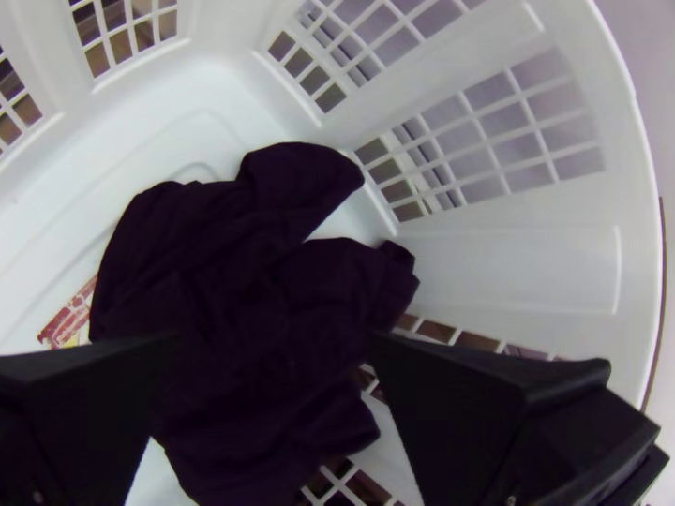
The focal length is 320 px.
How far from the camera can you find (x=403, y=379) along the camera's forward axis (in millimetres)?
92

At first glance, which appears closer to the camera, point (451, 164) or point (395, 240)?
point (451, 164)

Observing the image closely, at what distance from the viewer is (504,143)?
0.623ft

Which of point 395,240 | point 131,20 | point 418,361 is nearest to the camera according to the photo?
point 418,361

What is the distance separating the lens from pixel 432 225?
0.274 m

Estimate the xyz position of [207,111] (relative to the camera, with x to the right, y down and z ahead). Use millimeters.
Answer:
(-105, -122, 240)

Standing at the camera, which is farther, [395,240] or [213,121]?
[395,240]

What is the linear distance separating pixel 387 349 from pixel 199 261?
0.150 m

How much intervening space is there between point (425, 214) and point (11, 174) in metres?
0.337

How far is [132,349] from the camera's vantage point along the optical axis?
6.8 cm

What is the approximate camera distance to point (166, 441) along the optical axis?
17.4 centimetres

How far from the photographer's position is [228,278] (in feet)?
0.689

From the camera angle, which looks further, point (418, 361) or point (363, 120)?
point (363, 120)

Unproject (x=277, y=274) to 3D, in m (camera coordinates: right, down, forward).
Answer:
(-0.043, 0.015, 0.230)

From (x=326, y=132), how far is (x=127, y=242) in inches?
7.46

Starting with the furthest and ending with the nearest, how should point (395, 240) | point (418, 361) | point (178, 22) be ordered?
1. point (395, 240)
2. point (178, 22)
3. point (418, 361)

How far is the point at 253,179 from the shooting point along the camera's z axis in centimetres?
22.2

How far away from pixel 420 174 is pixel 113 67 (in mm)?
261

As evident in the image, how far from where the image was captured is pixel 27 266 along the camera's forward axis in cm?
15.7

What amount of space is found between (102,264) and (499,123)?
11.33 inches

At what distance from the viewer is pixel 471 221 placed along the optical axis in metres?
0.246

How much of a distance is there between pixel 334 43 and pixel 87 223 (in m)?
0.234

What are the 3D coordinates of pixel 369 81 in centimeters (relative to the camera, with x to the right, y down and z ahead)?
(3.0, -12.9, 22.2)
